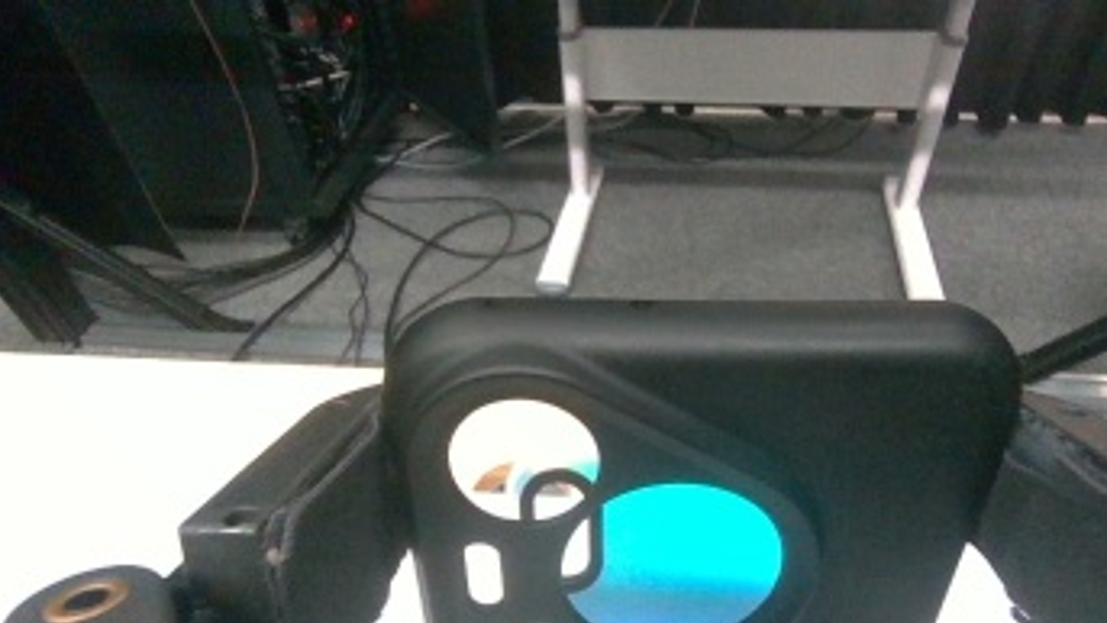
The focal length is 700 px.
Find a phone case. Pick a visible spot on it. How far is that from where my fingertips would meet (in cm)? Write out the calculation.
Where the fingertips would meet: at (673, 427), depth ~ 11.2 cm
Phone case: at (695, 566), depth ~ 9.0 cm
Forward = object depth - fingertip depth = 9.0 - 11.2 = -2.2 cm
Right of the fingertips ~ 0.1 cm
Down from the fingertips ~ 1.7 cm
Total distance = sqrt(forward**2 + right**2 + down**2) = sqrt((-2.2)**2 + 0.1**2 + 1.7**2) = 2.8 cm
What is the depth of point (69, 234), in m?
1.251
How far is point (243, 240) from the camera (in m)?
1.562
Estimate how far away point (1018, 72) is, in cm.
181.2
